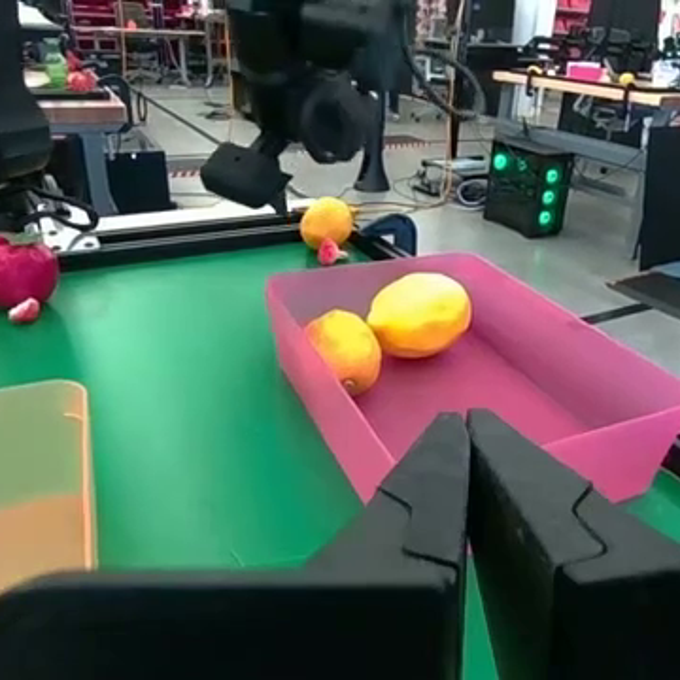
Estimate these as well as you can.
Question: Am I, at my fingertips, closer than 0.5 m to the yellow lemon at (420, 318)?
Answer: yes

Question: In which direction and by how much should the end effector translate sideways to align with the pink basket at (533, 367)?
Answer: right by 0.094 m

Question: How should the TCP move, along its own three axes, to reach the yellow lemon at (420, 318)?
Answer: right by 0.008 m / down by 0.094 m / forward by 0.345 m

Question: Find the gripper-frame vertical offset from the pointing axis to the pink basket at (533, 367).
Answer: down by 0.128 m

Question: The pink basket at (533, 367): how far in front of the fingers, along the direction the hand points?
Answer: 0.329 m

